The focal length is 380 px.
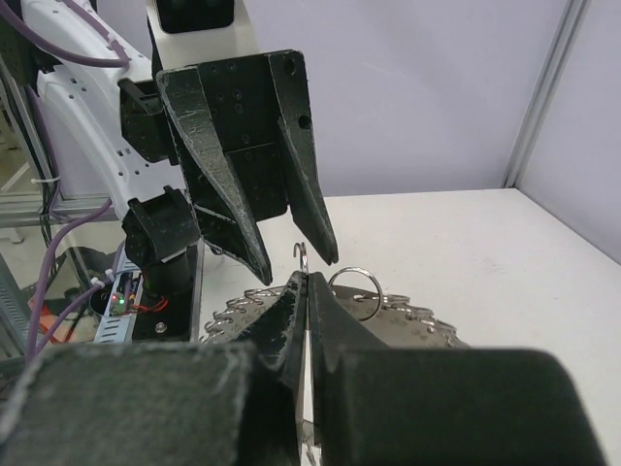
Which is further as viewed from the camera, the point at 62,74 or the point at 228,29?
the point at 62,74

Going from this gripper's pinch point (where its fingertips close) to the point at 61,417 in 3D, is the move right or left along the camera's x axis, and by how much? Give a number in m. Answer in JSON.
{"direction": "left", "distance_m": 0.019}

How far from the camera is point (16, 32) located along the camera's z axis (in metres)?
0.403

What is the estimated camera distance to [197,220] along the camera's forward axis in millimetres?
231

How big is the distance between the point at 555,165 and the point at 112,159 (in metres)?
0.832

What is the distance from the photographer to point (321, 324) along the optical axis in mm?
92

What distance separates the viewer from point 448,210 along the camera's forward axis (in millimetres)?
776

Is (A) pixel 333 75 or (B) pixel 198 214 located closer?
(B) pixel 198 214

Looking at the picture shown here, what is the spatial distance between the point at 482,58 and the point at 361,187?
356 mm

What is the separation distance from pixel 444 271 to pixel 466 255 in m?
0.068

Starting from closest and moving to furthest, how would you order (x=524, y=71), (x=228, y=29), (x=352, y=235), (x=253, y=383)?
(x=253, y=383) → (x=228, y=29) → (x=352, y=235) → (x=524, y=71)

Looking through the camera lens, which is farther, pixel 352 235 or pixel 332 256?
pixel 352 235

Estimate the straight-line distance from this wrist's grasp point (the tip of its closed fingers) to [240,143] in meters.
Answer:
0.109

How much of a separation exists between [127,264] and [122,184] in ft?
0.614

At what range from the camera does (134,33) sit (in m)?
0.628

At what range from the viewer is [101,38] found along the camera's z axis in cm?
37.7

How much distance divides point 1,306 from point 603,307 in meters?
1.177

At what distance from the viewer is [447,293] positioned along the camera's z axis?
565mm

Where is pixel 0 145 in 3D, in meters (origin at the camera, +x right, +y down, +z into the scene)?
(-2.210, -0.642, 2.652)

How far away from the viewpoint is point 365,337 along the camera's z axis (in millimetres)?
85

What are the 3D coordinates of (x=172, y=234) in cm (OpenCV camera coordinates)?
(-16.9, -0.2, 45.7)

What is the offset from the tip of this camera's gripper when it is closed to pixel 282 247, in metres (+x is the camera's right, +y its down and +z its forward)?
(-0.048, 0.002, 0.491)

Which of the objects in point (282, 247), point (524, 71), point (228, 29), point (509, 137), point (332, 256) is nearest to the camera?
point (332, 256)

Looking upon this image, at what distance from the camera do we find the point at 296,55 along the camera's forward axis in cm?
21.2

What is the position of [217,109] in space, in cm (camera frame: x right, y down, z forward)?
(-5.2, -6.9, 20.7)

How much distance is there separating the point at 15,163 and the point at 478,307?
2.920 meters

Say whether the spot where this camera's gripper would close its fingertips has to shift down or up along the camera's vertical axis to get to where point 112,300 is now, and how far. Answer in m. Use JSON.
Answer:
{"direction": "down", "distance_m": 0.072}
